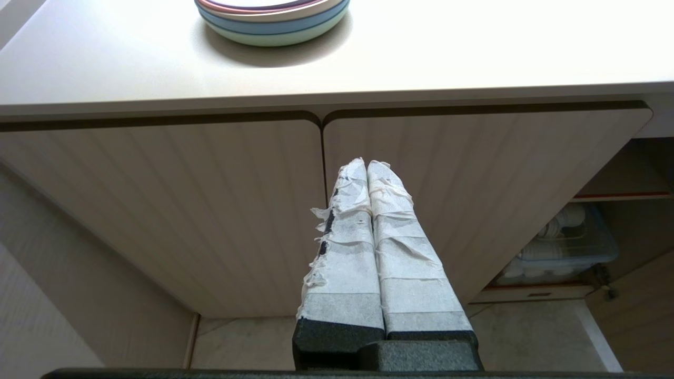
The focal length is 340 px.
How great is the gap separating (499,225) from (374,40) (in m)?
0.414

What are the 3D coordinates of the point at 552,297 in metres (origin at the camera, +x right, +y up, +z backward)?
(0.697, -0.341, -1.104)

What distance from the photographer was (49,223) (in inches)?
22.50

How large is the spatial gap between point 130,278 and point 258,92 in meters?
0.634

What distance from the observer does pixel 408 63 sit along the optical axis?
404 millimetres

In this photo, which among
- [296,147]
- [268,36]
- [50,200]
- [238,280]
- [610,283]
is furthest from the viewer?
[610,283]

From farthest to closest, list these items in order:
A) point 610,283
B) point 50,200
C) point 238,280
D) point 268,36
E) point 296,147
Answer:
point 610,283 > point 238,280 > point 50,200 > point 296,147 > point 268,36

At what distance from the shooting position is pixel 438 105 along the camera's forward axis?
0.407m

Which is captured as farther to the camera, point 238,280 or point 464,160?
point 238,280

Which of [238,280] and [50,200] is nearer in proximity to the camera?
[50,200]

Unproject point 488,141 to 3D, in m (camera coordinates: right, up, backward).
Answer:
(0.197, 0.066, -0.447)

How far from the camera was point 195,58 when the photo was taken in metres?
0.416

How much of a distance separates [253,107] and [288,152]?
3.07 inches

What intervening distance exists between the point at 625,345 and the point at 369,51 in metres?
1.119

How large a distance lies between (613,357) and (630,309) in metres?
0.194

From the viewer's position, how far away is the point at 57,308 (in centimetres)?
59.9

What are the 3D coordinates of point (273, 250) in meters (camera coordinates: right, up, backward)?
(-0.128, -0.118, -0.693)

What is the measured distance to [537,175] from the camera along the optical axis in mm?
509

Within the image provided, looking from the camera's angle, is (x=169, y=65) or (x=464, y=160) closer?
(x=169, y=65)

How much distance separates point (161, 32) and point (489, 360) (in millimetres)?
1172

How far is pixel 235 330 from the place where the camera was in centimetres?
110.1

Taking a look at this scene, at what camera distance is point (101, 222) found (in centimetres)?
59.1

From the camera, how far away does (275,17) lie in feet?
1.226
